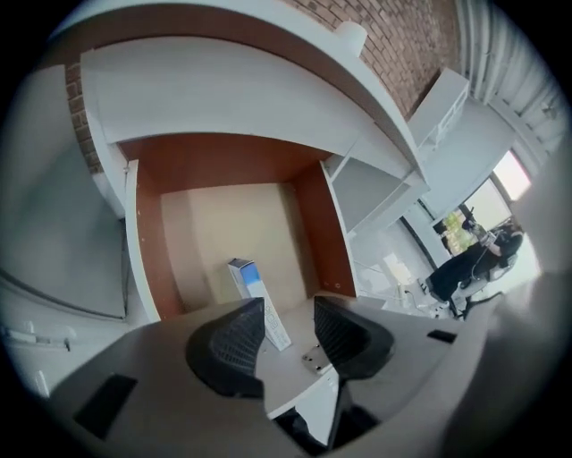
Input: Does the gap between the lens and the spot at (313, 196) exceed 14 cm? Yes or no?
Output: Yes
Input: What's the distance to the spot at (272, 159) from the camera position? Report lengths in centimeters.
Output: Estimated at 18.9 cm.
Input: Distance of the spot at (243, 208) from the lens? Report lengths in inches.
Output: Depth: 9.3 in.
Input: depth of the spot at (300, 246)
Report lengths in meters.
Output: It's 0.284 m away.
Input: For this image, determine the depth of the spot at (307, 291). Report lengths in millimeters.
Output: It's 270 mm away.
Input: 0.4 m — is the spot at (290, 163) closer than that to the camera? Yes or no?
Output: Yes
